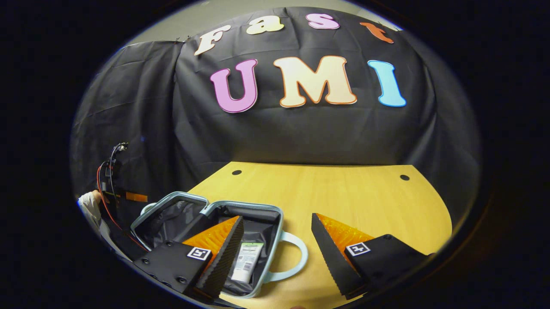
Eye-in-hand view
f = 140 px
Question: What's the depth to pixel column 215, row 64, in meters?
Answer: 0.555 m

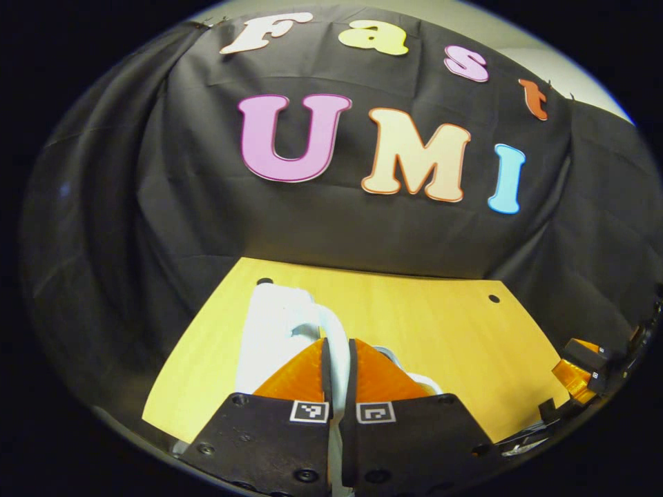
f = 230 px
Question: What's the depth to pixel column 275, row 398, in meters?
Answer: 0.065 m

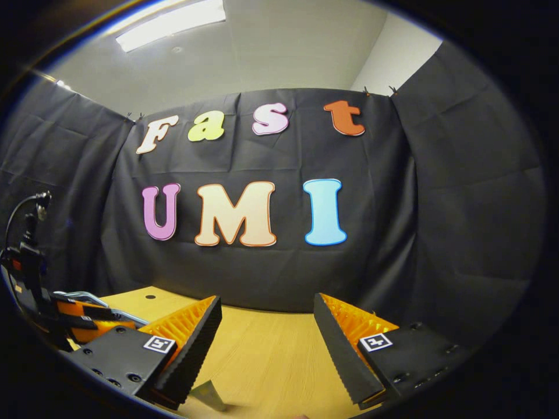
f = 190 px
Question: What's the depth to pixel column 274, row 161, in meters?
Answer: 0.812 m

